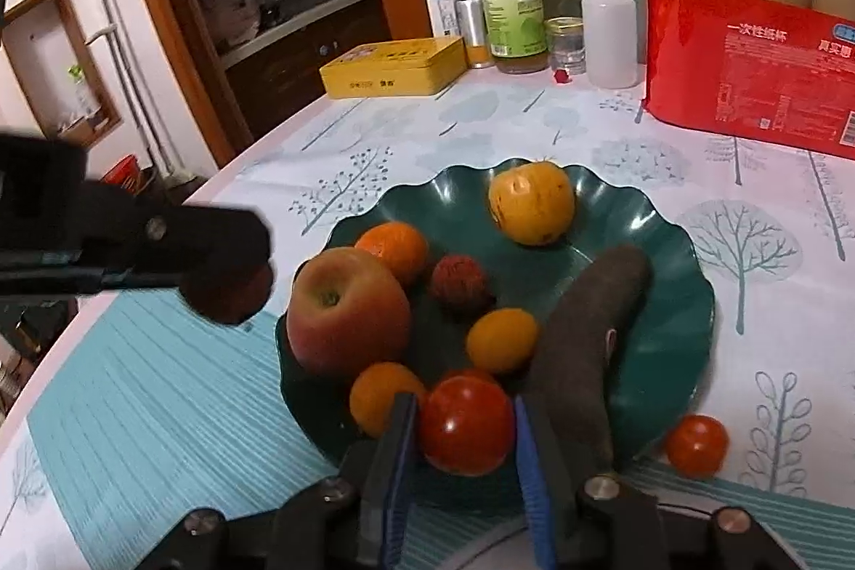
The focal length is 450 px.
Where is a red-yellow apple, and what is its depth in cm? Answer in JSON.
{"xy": [348, 314], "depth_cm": 20.0}
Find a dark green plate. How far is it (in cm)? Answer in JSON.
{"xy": [663, 357], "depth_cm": 20.2}
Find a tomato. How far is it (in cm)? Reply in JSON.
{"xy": [465, 419], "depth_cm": 11.0}
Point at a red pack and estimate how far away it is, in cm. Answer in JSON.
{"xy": [731, 65], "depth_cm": 29.7}
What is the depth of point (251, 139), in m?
1.167
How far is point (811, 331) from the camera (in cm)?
20.6
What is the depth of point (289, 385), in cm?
20.9
